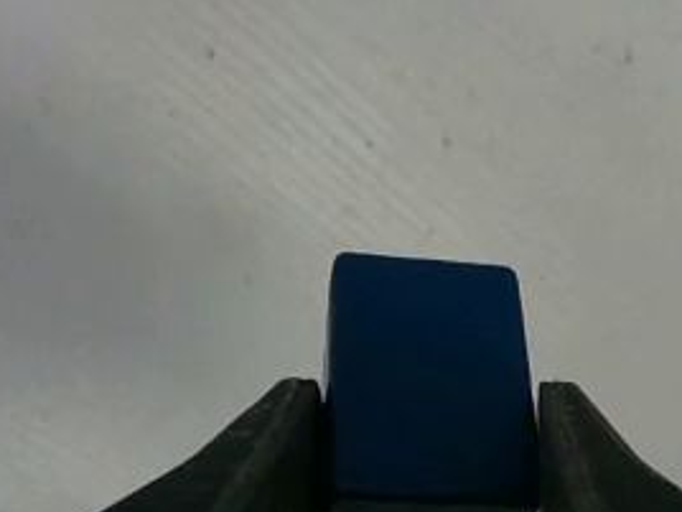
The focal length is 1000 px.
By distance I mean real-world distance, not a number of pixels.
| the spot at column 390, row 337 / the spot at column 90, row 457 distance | 14 cm |
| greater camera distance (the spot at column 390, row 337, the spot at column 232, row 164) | The spot at column 232, row 164 |
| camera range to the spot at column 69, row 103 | 25 cm |
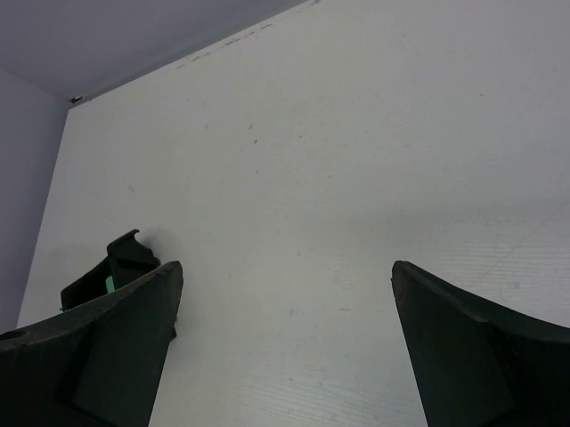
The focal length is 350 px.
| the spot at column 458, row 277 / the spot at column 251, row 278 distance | 23 cm |
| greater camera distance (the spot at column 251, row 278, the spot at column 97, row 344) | The spot at column 251, row 278 |
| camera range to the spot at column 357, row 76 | 41 cm |
